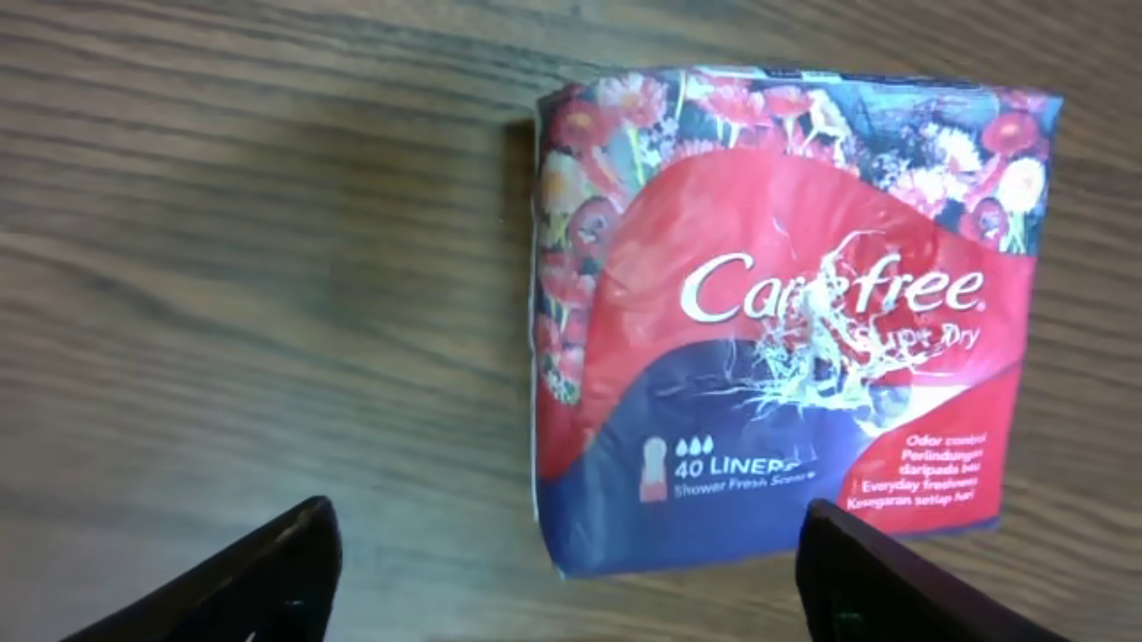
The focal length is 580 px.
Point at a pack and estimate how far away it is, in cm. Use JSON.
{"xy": [784, 321], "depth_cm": 12.2}
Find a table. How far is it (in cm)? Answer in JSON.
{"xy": [213, 213], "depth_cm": 16.3}
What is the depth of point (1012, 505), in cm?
23.4
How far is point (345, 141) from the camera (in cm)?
16.5
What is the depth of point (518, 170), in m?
0.174
